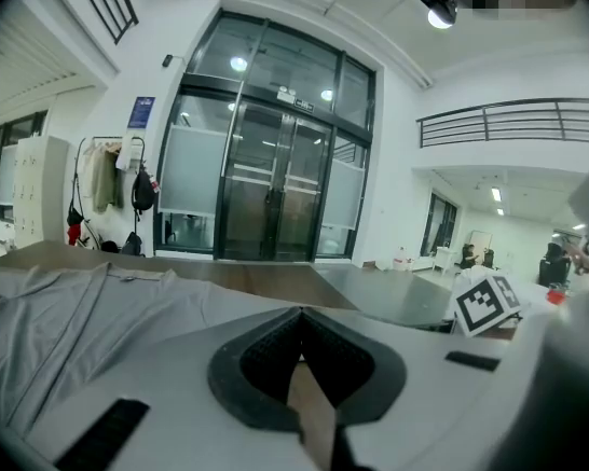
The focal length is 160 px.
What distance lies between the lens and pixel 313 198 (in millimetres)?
2707

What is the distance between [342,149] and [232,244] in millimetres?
2561

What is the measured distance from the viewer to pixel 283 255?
277.1cm

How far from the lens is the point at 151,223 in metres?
1.84

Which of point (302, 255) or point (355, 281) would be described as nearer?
point (355, 281)

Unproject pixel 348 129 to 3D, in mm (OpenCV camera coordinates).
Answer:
(990, -1919, 2543)

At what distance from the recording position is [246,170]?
7.333ft

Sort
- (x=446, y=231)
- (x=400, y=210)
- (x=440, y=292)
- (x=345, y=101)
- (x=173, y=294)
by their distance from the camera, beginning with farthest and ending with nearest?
(x=446, y=231) → (x=400, y=210) → (x=345, y=101) → (x=440, y=292) → (x=173, y=294)

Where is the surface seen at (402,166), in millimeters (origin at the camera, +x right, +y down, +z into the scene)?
(2288, -1439, 2884)

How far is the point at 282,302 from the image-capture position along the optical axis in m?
0.40

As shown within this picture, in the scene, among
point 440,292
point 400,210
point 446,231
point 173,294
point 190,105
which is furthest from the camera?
point 446,231

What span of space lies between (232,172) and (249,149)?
17.19 inches

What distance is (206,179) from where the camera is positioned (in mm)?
2095

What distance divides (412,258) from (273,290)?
447.1cm

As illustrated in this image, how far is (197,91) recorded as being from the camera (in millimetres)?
1675

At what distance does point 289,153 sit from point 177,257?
232.3cm

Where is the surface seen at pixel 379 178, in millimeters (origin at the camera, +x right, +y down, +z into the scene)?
(1582, -1059, 2730)

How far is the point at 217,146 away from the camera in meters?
2.02

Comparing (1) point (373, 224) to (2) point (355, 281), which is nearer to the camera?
(2) point (355, 281)

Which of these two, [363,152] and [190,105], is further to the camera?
[363,152]

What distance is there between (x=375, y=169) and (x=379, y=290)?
2137 millimetres

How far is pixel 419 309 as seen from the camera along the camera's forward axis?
1692 millimetres

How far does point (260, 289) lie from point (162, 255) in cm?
242.6
